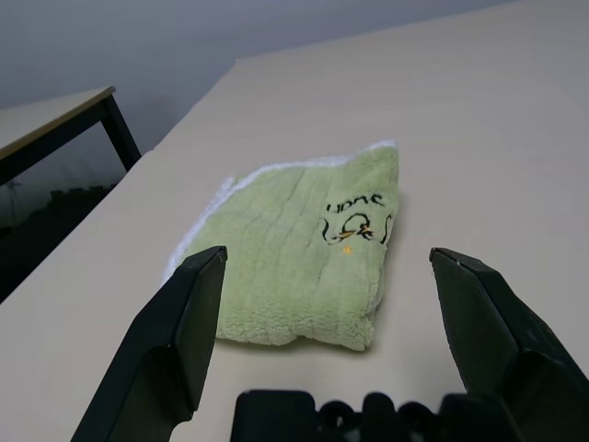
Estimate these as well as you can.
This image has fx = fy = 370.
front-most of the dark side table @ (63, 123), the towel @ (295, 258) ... the towel
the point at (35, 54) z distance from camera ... 142.1 centimeters
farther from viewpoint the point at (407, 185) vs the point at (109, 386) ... the point at (407, 185)
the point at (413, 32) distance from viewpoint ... 80.9 centimeters
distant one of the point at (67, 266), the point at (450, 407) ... the point at (67, 266)
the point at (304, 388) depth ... 18.2 centimeters
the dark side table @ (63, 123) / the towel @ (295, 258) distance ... 95.1 centimeters
